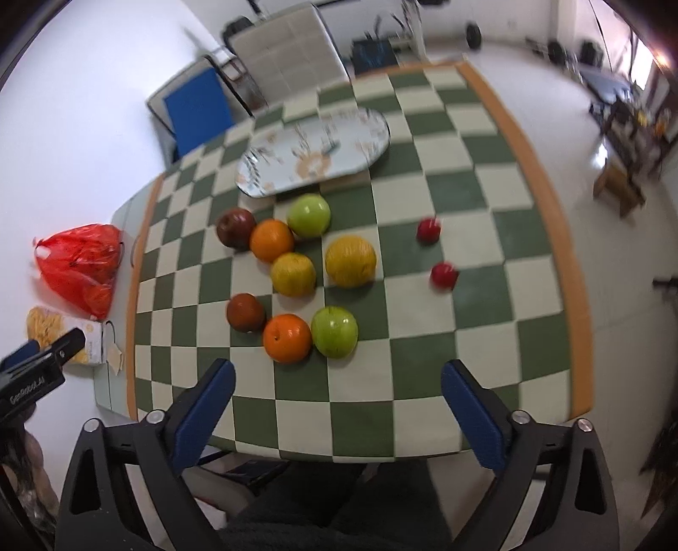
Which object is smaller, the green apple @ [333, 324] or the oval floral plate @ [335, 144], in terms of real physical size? The green apple.
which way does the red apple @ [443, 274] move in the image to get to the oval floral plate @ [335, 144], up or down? Up.
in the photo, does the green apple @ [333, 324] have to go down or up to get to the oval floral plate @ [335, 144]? Up.
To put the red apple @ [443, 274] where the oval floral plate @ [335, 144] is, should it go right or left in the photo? Left.
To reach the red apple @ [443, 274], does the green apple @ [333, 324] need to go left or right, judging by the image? Right.
